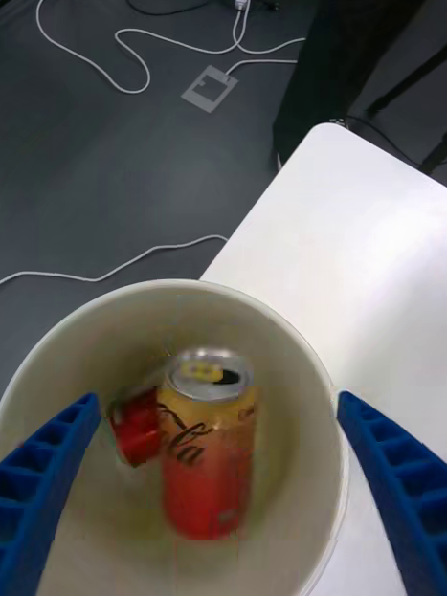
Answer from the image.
What's the camera's distance to the gold-topped orange-red can at column 206, row 448 in inches?
12.9
please estimate depth for the surface at column 387, row 377
[inches]
19.1
Is the surface at column 156, row 170 less than 30 inches away from where the picture was taken?
no
Distance from camera to the surface at column 130, row 255: does it exceed 26 inches?
yes
Estimate how far from the lens the surface at column 179, row 209 is. [inches]
56.2
What's the straight distance from the gold-topped orange-red can at column 206, row 448 over to the surface at column 130, row 255 in inches?
43.3
